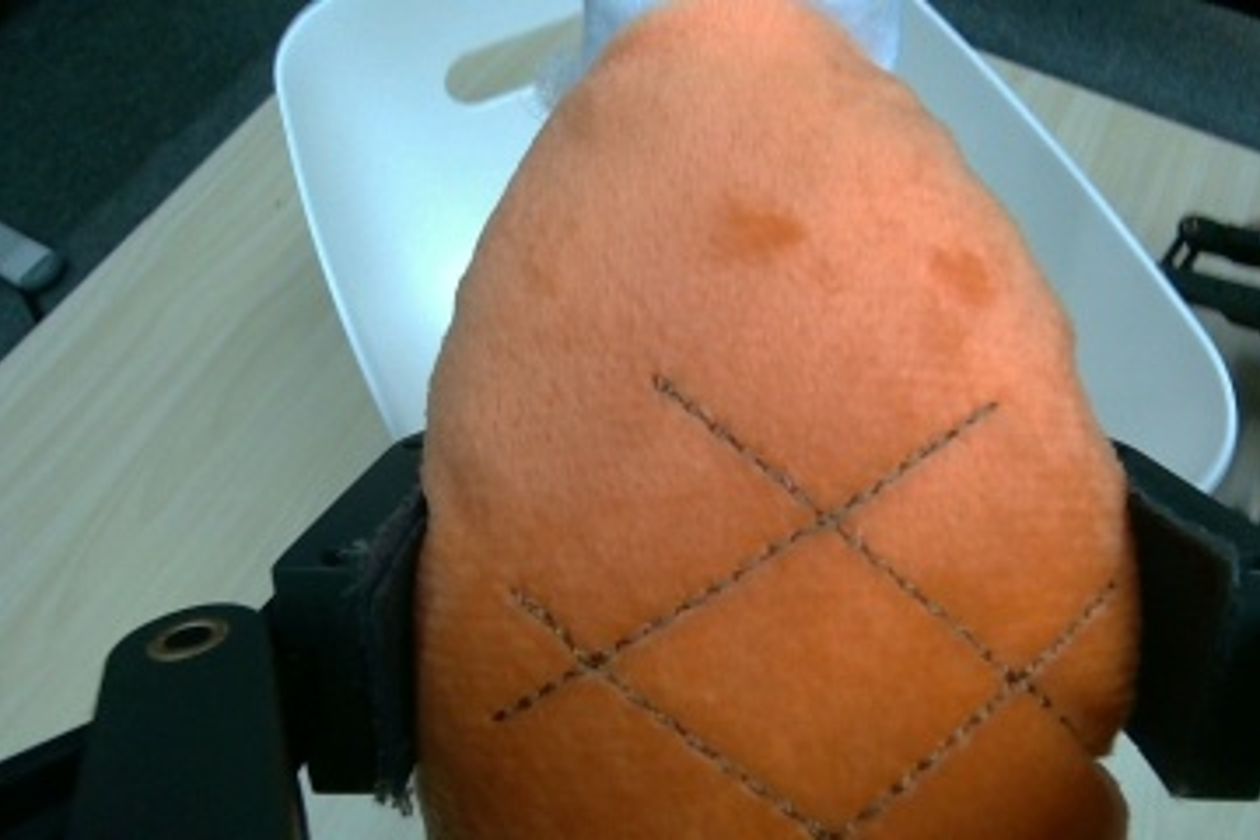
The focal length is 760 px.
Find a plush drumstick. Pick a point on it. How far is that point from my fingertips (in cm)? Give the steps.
Where the fingertips would meet: at (751, 470), depth ≈ 11.4 cm
Plush drumstick: at (768, 491), depth ≈ 6.4 cm
Ahead = object depth − fingertip depth = 6.4 − 11.4 = -5.0 cm
Right of the fingertips ≈ -0.3 cm
Down from the fingertips ≈ -0.1 cm
Distance = √(ahead² + right² + down²) = √((-5.0)² + (-0.3)² + (-0.1)²) = 5.0 cm
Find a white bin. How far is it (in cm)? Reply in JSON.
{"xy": [379, 229], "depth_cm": 29.0}
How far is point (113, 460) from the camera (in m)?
0.333
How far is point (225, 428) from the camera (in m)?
0.338
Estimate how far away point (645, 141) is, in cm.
7.0
